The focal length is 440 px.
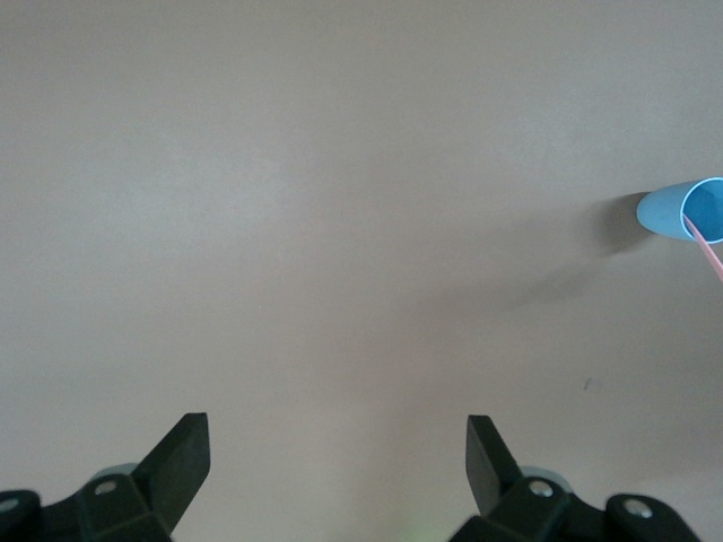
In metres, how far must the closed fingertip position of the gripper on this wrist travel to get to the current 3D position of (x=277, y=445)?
0.547

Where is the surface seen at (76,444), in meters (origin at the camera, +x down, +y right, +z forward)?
(0.254, -0.436, 0.655)

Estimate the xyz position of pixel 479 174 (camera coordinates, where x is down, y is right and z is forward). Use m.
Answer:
(-0.141, 0.159, 0.606)

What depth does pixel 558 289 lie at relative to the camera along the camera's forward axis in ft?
2.075

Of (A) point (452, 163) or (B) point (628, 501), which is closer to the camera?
(B) point (628, 501)

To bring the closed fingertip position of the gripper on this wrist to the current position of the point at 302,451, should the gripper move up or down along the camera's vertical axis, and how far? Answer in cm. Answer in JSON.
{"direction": "down", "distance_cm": 20.4}

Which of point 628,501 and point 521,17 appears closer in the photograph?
point 628,501

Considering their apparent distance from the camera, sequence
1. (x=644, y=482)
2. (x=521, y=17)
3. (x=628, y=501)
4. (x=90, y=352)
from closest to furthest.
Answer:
(x=628, y=501) → (x=521, y=17) → (x=90, y=352) → (x=644, y=482)

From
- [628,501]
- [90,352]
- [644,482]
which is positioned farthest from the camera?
[644,482]

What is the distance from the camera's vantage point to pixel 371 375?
646 millimetres

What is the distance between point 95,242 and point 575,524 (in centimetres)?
67.4

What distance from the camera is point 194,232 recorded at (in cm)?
61.1

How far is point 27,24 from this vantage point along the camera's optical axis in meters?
0.567

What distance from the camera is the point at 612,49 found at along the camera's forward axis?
1.917 ft

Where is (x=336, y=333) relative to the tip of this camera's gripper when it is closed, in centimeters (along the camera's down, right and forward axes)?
(2.2, -3.2, 47.2)

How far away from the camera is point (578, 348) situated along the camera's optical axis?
25.44 inches

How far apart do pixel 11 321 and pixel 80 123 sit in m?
0.301

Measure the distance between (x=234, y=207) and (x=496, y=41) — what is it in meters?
0.419

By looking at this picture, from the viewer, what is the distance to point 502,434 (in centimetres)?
66.4

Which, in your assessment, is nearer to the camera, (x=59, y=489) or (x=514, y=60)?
(x=514, y=60)

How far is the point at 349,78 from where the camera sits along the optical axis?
1.916 feet

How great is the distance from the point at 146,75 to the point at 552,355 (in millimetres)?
692

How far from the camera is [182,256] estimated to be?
0.616 meters

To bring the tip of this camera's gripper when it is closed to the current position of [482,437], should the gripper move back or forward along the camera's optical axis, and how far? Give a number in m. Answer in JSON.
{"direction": "back", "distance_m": 0.033}

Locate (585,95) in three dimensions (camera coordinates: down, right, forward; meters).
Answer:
(-0.247, 0.301, 0.593)

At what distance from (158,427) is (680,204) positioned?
2.515ft

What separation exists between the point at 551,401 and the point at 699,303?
260 mm
